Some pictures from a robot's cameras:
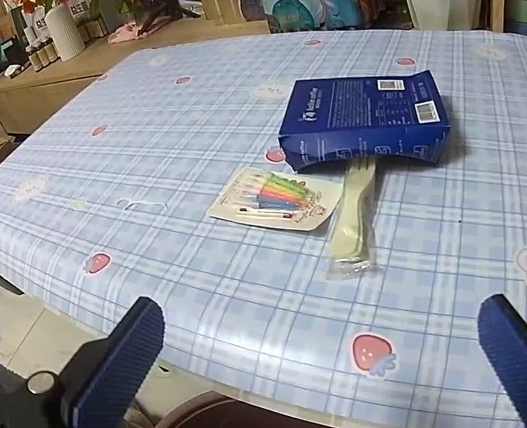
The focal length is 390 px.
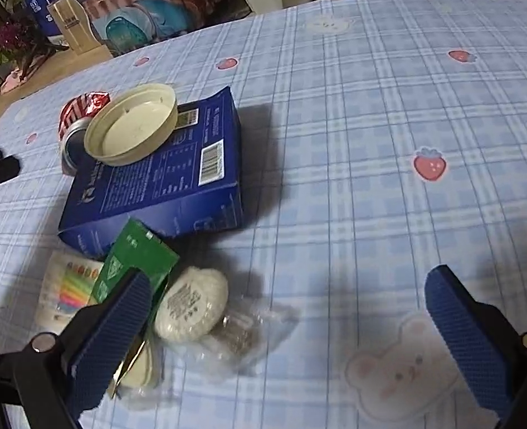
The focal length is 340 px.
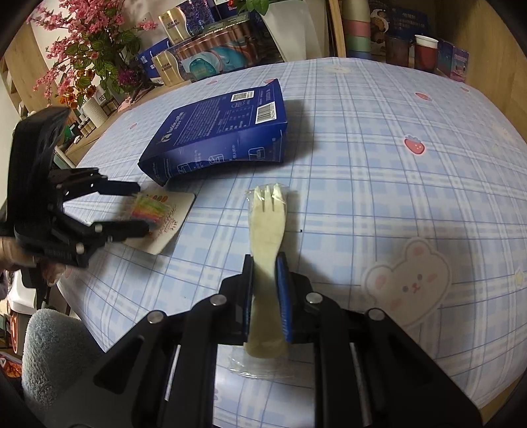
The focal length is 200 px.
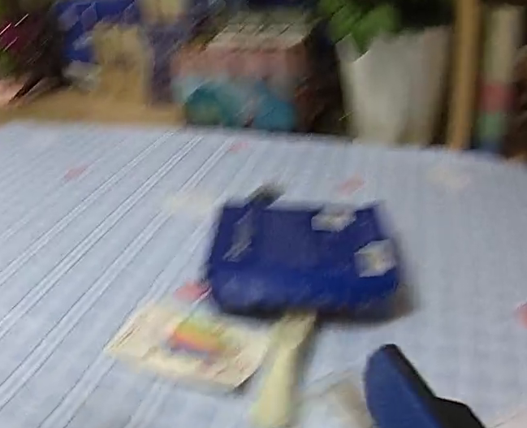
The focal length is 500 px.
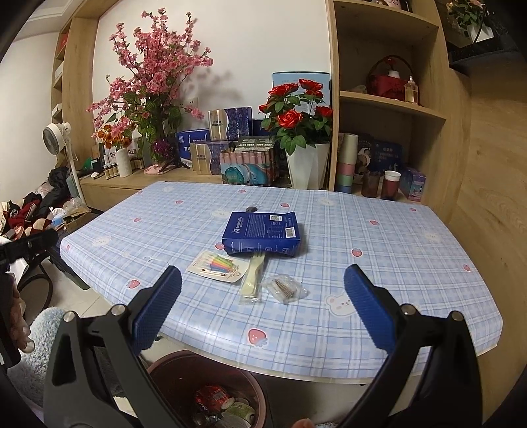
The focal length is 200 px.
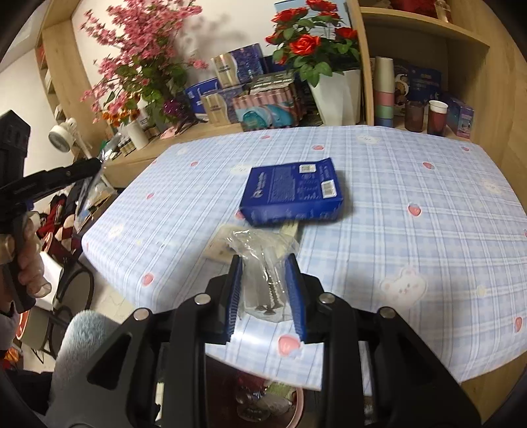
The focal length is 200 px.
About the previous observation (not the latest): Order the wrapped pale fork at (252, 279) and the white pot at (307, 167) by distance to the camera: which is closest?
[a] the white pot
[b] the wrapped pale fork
b

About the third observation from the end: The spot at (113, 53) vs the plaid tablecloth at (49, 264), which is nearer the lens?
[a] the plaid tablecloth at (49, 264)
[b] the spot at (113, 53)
a

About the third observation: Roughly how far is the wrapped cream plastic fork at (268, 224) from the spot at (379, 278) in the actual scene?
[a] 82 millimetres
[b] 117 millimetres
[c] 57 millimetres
a

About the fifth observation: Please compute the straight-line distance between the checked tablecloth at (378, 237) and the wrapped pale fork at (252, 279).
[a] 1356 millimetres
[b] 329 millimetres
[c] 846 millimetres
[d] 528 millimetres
b

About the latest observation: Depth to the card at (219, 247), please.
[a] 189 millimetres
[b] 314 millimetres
b

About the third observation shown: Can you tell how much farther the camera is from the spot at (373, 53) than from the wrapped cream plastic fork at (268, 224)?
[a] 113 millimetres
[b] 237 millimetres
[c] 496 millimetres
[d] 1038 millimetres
b

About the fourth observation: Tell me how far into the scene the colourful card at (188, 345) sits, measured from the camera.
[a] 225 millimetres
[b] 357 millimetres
b

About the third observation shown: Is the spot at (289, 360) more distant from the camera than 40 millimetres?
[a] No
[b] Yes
b

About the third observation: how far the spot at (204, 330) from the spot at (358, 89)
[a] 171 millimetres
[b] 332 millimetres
b

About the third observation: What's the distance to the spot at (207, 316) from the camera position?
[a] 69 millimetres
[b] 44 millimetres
a

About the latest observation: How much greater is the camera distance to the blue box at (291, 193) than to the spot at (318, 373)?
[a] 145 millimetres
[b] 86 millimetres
a

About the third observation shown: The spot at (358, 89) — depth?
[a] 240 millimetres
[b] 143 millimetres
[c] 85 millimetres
a

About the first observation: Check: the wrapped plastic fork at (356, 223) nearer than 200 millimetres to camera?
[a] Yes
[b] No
b

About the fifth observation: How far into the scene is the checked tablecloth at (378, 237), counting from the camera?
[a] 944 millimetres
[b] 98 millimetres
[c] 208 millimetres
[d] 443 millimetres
d

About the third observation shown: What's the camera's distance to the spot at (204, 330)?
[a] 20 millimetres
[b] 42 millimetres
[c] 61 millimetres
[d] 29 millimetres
c

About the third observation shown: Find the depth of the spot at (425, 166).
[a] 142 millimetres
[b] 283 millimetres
a

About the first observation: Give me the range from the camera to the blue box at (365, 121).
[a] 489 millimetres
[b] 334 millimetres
b

